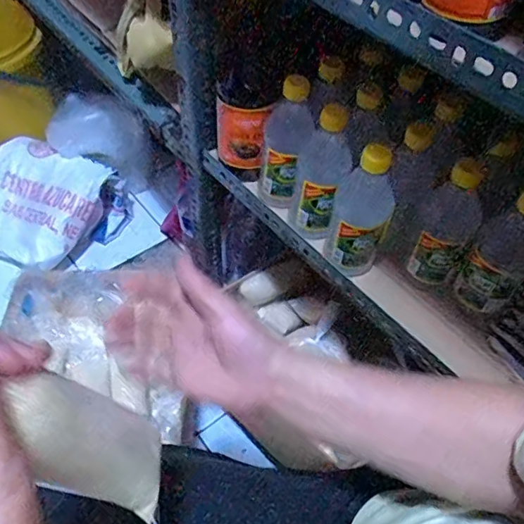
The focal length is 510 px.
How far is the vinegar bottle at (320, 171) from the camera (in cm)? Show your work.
Edges: (345, 106), (297, 232)
True size: about 15.8 cm
Apparent size = sqrt((345 - 297)^2 + (232 - 106)^2) = 135 px
Distance = focal length * true size / apparent size = 510 * 15.8 / 135 = 59.7 cm
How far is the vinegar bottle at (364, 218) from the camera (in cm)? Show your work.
Edges: (379, 143), (346, 275)
True size: about 15.2 cm
Apparent size = sqrt((379 - 346)^2 + (275 - 143)^2) = 136 px
Distance = focal length * true size / apparent size = 510 * 15.2 / 136 = 57.0 cm
